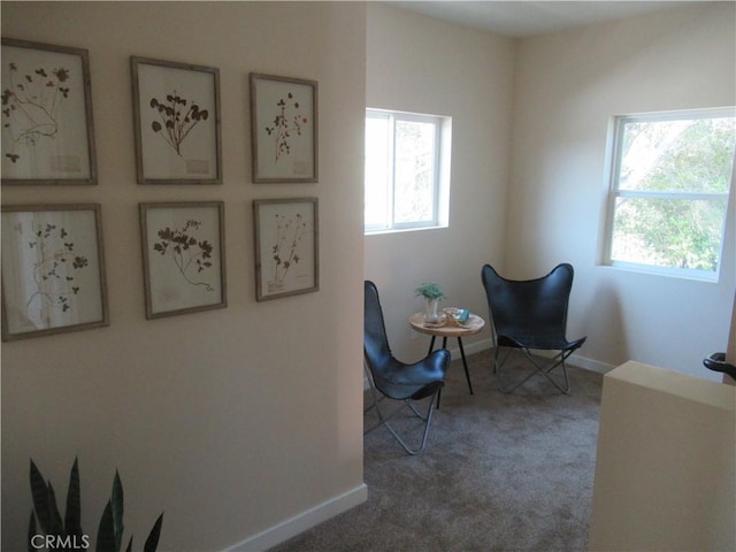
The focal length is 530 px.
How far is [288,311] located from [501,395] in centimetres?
236

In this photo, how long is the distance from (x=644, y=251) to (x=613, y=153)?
823 millimetres

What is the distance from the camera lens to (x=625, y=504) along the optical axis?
1.49 metres

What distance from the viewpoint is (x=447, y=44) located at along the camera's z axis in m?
4.15

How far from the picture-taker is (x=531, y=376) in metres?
4.37

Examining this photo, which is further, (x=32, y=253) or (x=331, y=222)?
(x=331, y=222)

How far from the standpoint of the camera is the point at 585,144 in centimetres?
433

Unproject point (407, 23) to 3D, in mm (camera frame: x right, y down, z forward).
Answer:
(289, -1838, 3855)

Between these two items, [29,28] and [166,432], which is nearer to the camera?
[29,28]

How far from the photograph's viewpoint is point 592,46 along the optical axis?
165 inches

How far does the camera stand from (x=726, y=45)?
3.52 m

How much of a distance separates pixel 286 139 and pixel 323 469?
152cm

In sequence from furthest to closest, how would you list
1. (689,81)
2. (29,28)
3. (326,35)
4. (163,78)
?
(689,81)
(326,35)
(163,78)
(29,28)

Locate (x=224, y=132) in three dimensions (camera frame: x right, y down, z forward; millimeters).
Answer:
(-531, -531, 1962)

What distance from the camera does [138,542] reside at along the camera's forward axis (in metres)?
1.98

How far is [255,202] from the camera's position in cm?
207

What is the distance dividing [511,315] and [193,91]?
3.35 m

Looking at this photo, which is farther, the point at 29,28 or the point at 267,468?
the point at 267,468

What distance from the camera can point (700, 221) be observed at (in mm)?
3879

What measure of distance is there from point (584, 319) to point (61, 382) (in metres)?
4.04

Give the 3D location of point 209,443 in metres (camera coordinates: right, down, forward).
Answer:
(-0.63, 0.67, 2.11)

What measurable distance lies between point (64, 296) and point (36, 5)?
0.86 metres

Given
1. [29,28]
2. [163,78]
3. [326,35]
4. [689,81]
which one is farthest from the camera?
[689,81]
